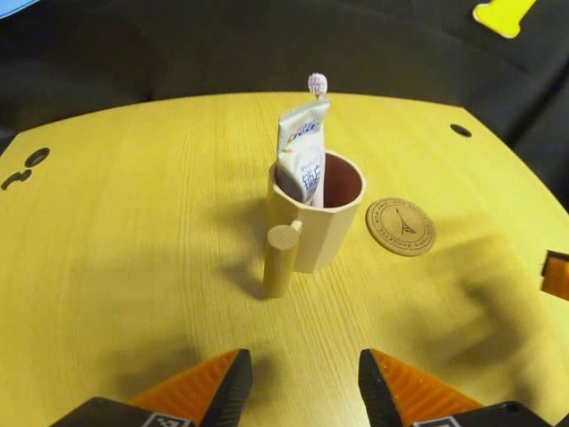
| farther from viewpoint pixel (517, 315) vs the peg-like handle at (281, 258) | pixel (517, 315) |
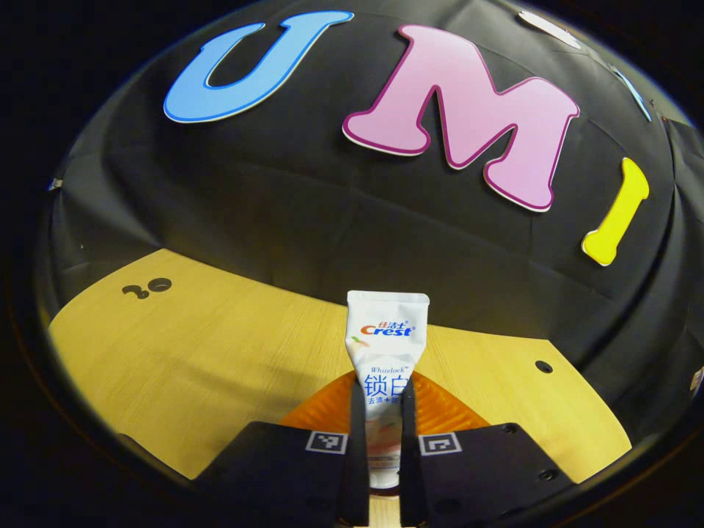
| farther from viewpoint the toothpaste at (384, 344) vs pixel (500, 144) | pixel (500, 144) |
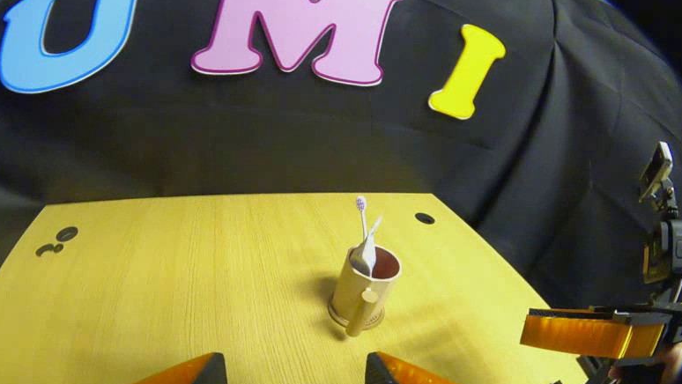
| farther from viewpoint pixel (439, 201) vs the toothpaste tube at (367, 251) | pixel (439, 201) |
